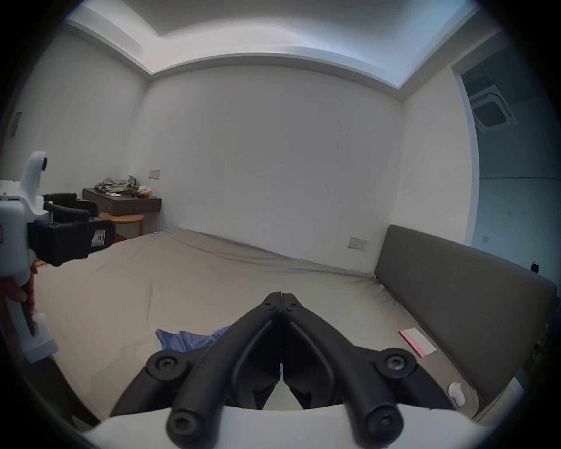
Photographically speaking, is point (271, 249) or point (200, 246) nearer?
point (200, 246)

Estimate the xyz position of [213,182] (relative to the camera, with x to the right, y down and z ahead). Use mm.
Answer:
(-617, -389, 1425)

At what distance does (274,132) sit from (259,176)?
42.8cm

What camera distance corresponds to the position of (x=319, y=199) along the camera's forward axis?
4.551 ft

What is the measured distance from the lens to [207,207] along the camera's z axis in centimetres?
146.3

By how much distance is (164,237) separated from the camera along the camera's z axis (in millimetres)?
1153

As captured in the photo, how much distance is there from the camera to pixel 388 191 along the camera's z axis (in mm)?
1330

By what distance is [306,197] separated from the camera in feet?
4.57

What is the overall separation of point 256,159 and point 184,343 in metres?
1.37

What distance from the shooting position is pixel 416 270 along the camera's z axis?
0.83m

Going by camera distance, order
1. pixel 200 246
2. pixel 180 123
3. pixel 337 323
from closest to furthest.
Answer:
pixel 337 323 < pixel 200 246 < pixel 180 123

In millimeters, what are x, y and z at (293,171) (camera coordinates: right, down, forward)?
(111, -458, 1367)

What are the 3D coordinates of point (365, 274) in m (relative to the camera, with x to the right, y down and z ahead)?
(0.787, 0.460, 1.367)

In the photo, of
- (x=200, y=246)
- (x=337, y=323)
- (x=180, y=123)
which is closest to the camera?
(x=337, y=323)

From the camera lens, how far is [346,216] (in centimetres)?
139.0

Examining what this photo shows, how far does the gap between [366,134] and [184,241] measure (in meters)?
1.85

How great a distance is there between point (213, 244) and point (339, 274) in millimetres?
1072

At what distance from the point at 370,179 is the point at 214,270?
1.45 meters

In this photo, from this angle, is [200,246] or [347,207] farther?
[347,207]

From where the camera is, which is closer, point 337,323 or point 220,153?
point 337,323

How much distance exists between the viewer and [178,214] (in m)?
1.50

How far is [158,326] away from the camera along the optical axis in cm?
39.5

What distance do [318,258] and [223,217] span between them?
3.101ft
